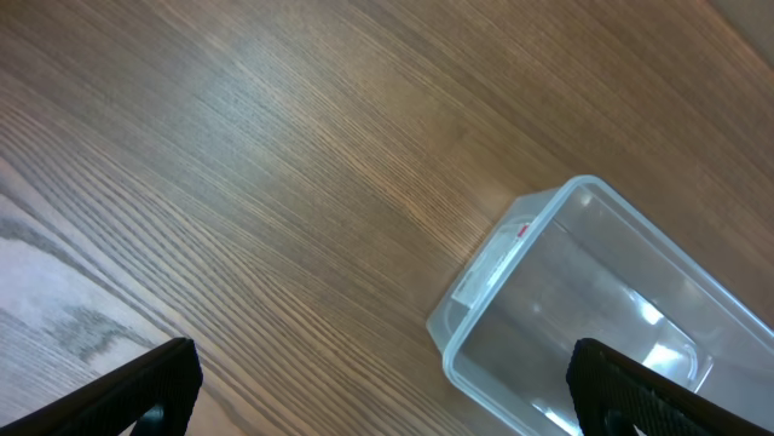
Does the container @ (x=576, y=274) appear on the right-hand side relative to the gripper? Yep
How far must I push the gripper forward so the fingertips line up with the container? Approximately 26.0 centimetres
